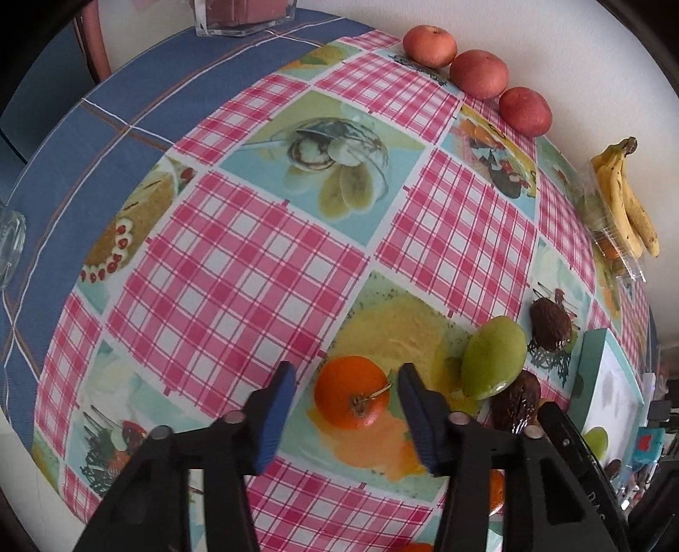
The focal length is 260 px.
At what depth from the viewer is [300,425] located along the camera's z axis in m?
0.122

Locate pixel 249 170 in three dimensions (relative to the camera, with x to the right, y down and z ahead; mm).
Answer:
(-60, -82, 144)

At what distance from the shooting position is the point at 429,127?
182mm

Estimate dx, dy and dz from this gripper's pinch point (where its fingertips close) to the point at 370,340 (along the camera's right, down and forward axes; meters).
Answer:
(0.014, -0.012, 0.009)

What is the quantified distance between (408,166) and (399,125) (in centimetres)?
4.7

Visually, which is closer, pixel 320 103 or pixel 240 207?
pixel 240 207

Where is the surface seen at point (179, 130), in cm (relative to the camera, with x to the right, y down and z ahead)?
(-12.8, -13.1, 14.1)

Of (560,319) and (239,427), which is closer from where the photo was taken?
(239,427)

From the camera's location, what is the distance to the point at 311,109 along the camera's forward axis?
0.165 m

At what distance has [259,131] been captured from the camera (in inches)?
5.99

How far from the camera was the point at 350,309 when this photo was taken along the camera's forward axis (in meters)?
0.140

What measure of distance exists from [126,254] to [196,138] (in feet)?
0.319

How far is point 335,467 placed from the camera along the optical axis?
0.121 m

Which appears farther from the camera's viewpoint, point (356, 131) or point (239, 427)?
point (356, 131)

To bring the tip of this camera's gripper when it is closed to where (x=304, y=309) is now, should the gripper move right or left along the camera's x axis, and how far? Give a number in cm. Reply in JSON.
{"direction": "left", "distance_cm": 2.1}

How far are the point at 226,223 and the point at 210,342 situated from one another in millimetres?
67

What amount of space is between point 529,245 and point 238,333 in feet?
0.758

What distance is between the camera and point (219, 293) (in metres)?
0.127

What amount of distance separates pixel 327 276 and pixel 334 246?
1.9 cm

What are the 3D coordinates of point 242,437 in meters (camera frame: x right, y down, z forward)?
(-0.031, 0.043, 0.068)

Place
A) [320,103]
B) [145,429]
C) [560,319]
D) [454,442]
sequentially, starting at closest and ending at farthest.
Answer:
[454,442] → [145,429] → [560,319] → [320,103]

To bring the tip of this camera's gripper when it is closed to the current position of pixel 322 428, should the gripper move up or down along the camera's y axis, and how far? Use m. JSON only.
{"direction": "down", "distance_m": 0.033}

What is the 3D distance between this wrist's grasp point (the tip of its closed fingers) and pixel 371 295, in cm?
4.2

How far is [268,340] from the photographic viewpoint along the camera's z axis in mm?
128

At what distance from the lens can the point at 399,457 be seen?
0.422 ft

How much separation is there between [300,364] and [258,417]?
0.053 m

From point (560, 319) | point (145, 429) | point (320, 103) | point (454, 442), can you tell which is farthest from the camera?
point (320, 103)
